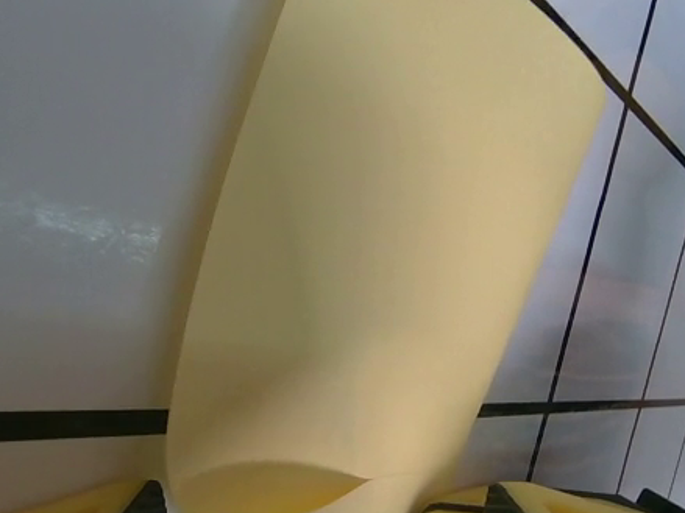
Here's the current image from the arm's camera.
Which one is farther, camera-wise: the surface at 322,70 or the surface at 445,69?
the surface at 445,69
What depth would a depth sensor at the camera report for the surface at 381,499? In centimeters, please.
~13.8 centimetres
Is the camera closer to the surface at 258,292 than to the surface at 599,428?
yep
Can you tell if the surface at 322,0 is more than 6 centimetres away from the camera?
yep
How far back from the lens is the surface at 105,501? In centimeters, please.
~8.0 centimetres
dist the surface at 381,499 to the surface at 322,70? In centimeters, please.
~9.3 centimetres
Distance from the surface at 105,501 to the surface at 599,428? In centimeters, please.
~20.9 centimetres
